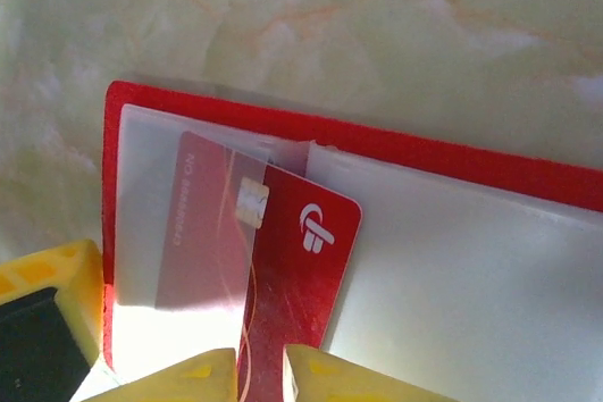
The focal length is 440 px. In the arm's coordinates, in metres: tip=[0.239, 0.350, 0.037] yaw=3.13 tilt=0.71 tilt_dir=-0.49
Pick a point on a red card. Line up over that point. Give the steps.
Red card: at (277, 251)
Spot straight below the gripper: (303, 337)
Error right in the picture ≈ -0.007 m
Error up in the picture ≈ 0.021 m
Picture right, in the arm's axes = (cos(yaw), sin(yaw)) = (cos(3.13), sin(3.13)) = (-1.000, 0.012)
Picture up, in the arm's axes = (-sin(yaw), cos(yaw)) = (-0.012, -1.000)
Move = error right × picture right + error up × picture up = -0.007 × (-1.000, 0.012) + 0.021 × (-0.012, -1.000) = (0.007, -0.021) m
Goal = tip + move = (0.239, 0.350) + (0.007, -0.021) = (0.246, 0.329) m
Length of the move = √(0.007² + (-0.021)²) = 0.022 m
Lined up before moving (within 0.02 m)? 0.022 ≥ 0.02, so no
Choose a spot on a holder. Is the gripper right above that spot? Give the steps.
Holder: at (453, 165)
Spot straight below the gripper: (303, 337)
Error right in the picture ≈ 0.032 m
Error up in the picture ≈ 0.042 m
Picture right, in the arm's axes = (cos(yaw), sin(yaw)) = (cos(3.13), sin(3.13)) = (-1.000, 0.012)
Picture up, in the arm's axes = (-sin(yaw), cos(yaw)) = (-0.012, -1.000)
Move = error right × picture right + error up × picture up = 0.032 × (-1.000, 0.012) + 0.042 × (-0.012, -1.000) = (-0.033, -0.042) m
Goal = tip + move = (0.239, 0.350) + (-0.033, -0.042) = (0.206, 0.308) m
Length of the move = √((-0.033)² + (-0.042)²) = 0.053 m
Lined up (within 0.02 m)? 0.053 ≥ 0.02, so no
